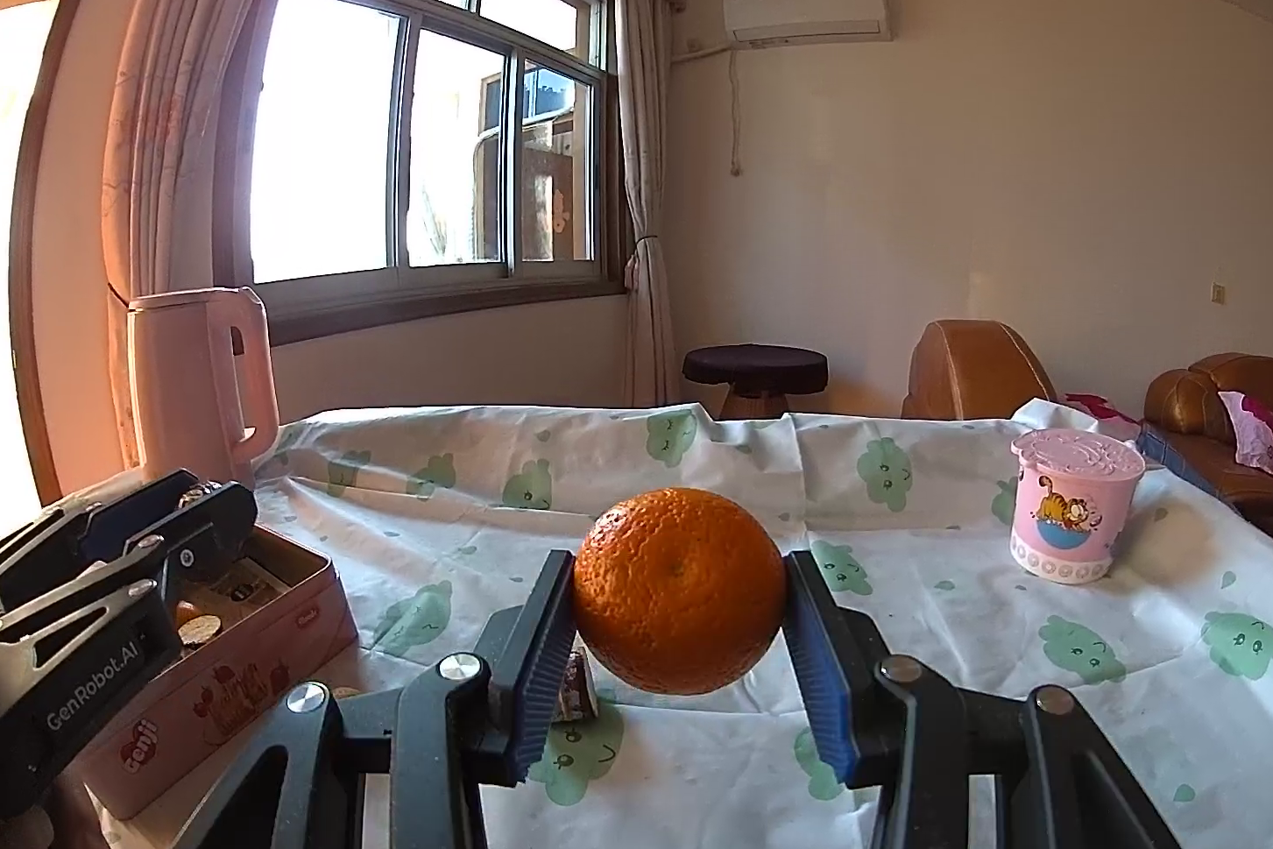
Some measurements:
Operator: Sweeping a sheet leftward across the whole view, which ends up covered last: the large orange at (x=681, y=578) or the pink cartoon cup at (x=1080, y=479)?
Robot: The large orange.
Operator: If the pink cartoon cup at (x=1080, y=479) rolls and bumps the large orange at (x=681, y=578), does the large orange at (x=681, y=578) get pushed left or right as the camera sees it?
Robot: Left.
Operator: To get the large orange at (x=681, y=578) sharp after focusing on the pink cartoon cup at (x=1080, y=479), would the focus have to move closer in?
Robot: Yes.
